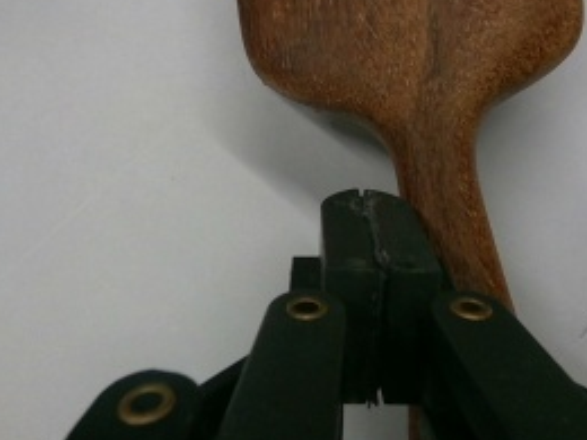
As the crow flies, the point at (583, 368) to the handle at (452, 226) is 2.2 in.
The camera is separated from the handle at (452, 226) by 3.3 in.
Of the point at (583, 368) and the point at (450, 294), the one farther from the camera is the point at (583, 368).
In this image, the point at (181, 303) is behind the point at (513, 429) by roughly 3.1 in.
